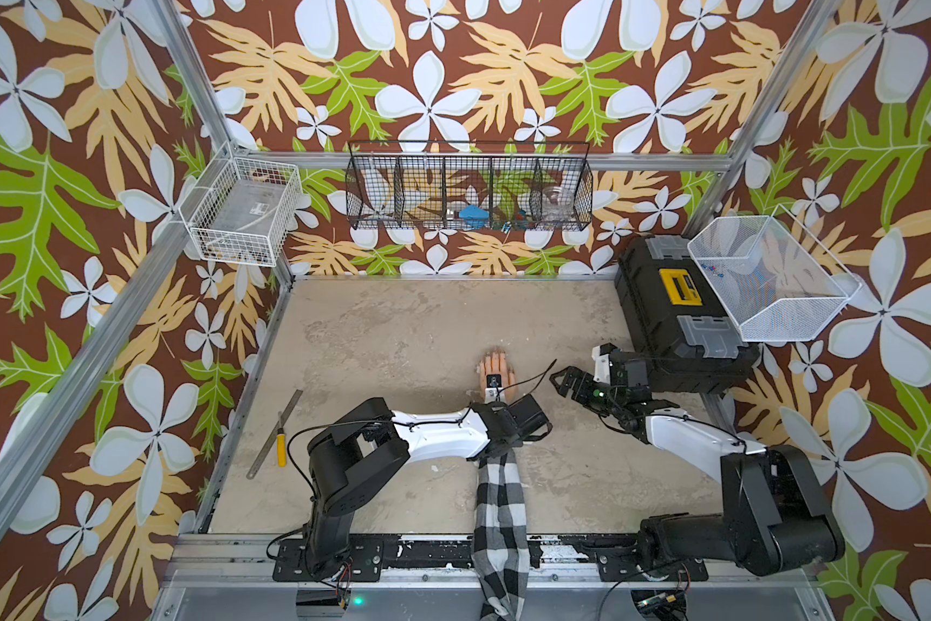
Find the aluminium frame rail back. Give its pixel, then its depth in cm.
(320, 160), 93.7 cm
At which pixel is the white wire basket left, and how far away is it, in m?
(241, 210), 0.869 m
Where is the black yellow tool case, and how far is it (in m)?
(684, 339), 0.869 m
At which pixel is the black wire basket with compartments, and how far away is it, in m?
(429, 185), 1.001 m
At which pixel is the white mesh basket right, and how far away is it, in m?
(772, 279), 0.845 m
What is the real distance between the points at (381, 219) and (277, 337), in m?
0.44
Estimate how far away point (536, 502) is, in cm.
83.1
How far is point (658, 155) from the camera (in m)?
0.95
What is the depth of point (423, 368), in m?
1.04
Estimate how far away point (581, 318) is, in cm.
113.9
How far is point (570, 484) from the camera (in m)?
0.85
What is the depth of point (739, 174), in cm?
96.1
